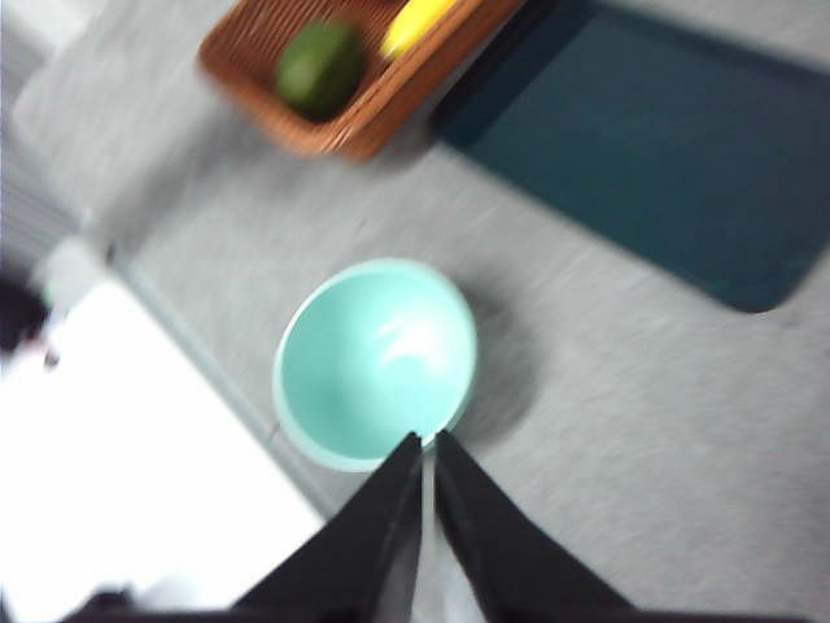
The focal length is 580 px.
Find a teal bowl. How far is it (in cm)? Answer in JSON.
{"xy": [376, 362], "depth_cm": 38.1}
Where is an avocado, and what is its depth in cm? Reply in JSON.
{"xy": [318, 72], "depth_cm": 44.7}
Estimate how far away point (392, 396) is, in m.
0.369
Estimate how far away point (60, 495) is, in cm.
42.7
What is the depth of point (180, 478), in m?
0.398
